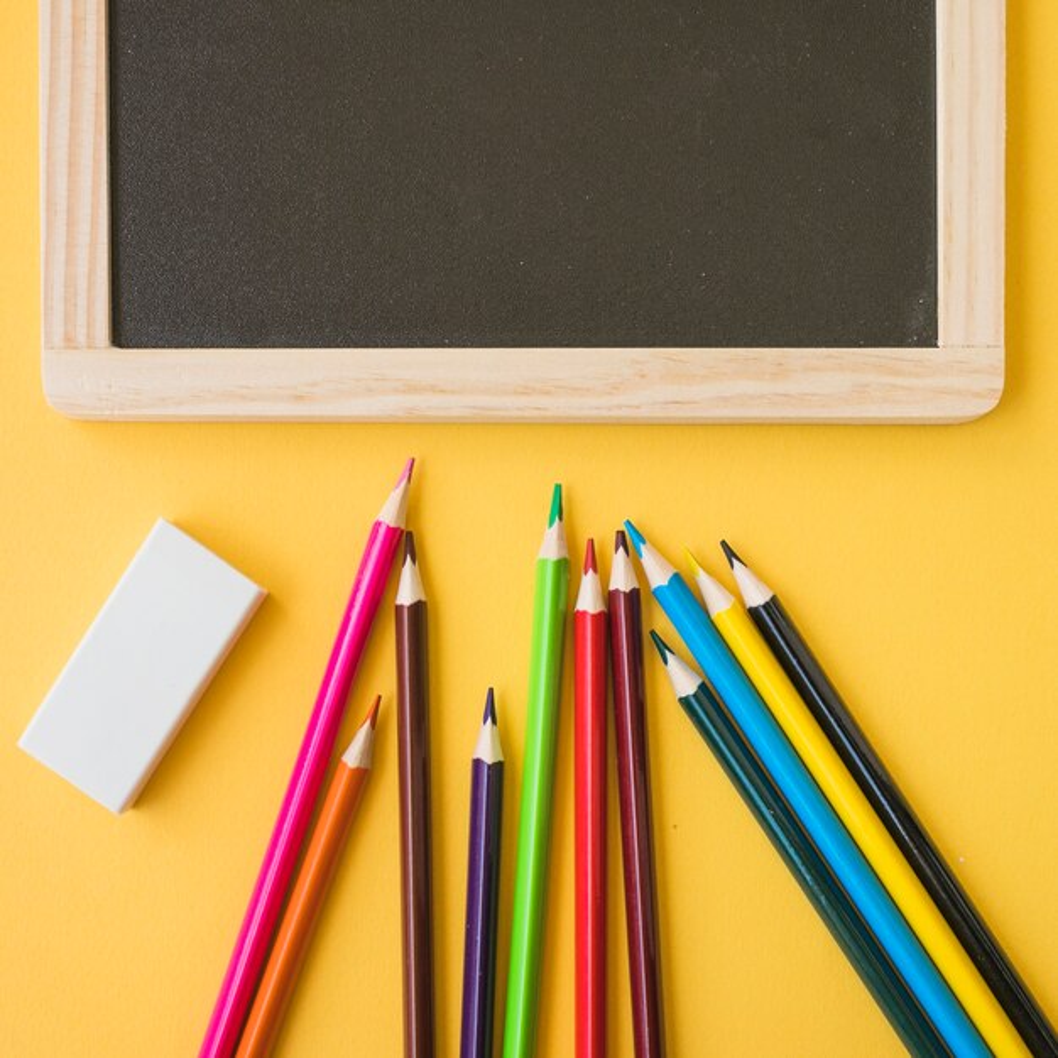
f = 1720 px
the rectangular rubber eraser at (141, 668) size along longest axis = 0.059m
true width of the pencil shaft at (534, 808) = 0.006m
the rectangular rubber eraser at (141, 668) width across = 0.028m
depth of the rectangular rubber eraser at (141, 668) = 0.377m
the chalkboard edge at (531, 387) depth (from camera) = 0.374m
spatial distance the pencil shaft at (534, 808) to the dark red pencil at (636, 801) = 0.022m
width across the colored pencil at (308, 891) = 0.007m
